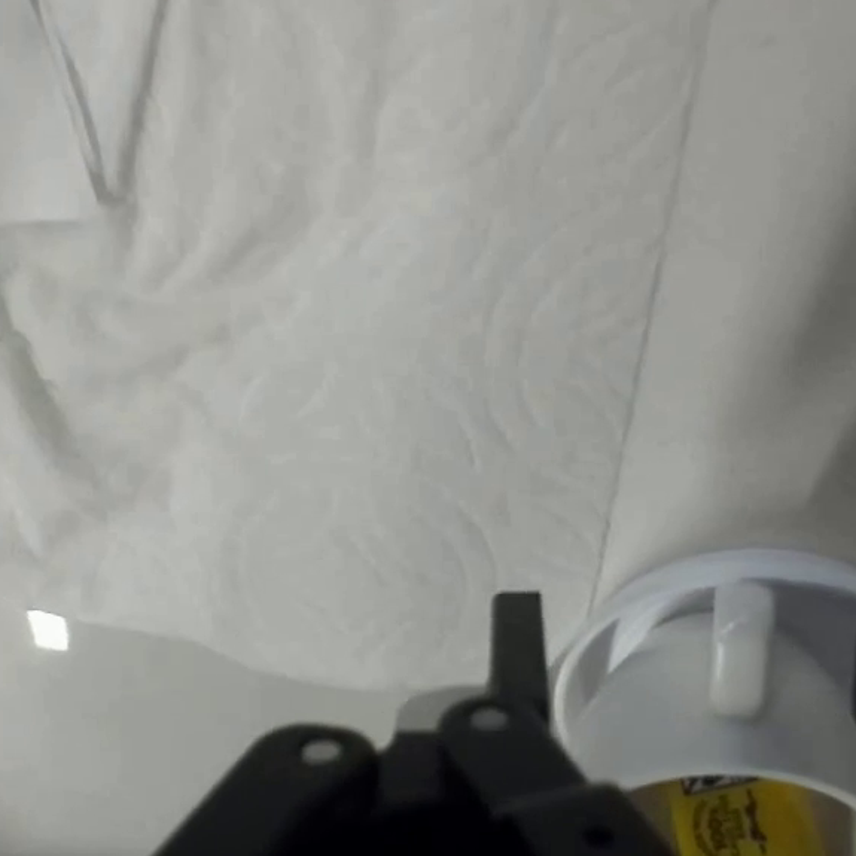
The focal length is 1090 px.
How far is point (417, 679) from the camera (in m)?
0.245
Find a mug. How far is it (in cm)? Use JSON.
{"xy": [718, 742], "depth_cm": 17.8}
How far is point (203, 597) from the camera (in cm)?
23.3
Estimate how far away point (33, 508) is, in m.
0.222
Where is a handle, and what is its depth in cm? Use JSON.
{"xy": [739, 651], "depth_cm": 17.9}
